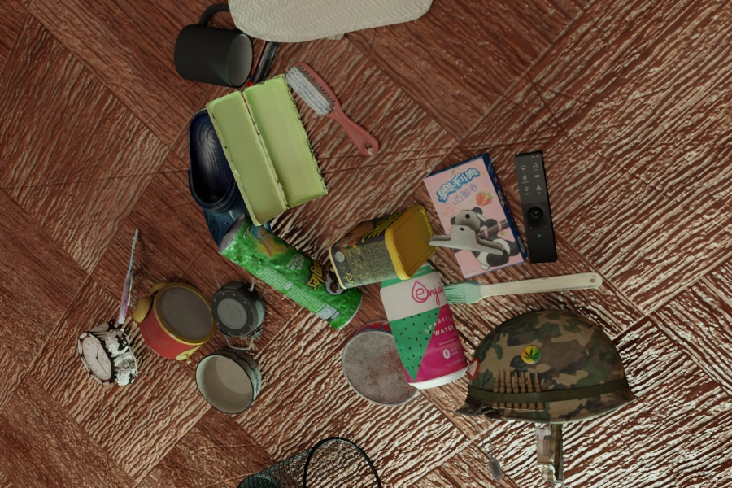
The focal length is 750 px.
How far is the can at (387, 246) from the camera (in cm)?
103.5
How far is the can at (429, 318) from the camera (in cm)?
106.0
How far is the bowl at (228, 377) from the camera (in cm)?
129.2
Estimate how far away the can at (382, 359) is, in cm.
115.4
